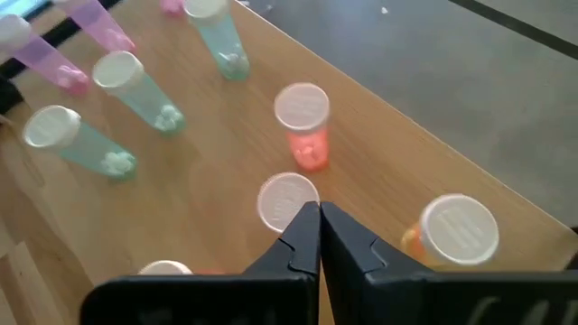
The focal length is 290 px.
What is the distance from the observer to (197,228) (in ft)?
0.621

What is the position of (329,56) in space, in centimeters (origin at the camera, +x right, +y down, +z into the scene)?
(17.1, -53.5, 147.0)

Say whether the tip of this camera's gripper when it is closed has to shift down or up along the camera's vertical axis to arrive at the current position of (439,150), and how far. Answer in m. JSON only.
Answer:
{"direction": "up", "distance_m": 0.026}

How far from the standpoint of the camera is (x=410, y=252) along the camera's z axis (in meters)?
0.158

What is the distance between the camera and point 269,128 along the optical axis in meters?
0.210

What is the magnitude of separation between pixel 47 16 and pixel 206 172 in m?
0.581

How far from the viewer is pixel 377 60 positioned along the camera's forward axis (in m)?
1.423

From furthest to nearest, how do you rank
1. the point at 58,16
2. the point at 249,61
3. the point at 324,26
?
the point at 324,26 → the point at 58,16 → the point at 249,61

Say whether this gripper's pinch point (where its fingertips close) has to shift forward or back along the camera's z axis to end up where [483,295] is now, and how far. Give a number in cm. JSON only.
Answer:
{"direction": "back", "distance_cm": 7.5}

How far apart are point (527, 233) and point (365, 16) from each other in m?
1.622

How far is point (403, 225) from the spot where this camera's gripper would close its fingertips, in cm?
8.4

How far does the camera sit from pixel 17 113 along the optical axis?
1.491ft

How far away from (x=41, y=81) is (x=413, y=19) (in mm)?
1628

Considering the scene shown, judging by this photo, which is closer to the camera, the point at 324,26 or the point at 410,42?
the point at 410,42

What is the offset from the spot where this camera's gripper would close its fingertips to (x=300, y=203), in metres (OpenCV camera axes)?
(-0.008, -0.001, 0.013)

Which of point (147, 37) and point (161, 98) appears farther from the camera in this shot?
point (147, 37)

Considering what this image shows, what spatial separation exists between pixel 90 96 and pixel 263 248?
0.202m

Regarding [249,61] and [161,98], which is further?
[249,61]

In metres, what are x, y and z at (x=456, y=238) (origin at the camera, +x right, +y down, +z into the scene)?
(0.060, 0.028, 0.108)

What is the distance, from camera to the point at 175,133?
220mm

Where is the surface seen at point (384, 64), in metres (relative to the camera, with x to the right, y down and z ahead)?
(0.430, -0.474, 1.408)

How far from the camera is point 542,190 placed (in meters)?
1.094

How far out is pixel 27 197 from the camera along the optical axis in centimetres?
39.2

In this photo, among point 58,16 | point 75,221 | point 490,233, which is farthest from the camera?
point 58,16

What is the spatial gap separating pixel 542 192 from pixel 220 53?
133.7 centimetres

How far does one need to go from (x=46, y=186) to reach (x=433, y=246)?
48.4 cm

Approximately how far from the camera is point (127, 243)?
0.192 metres
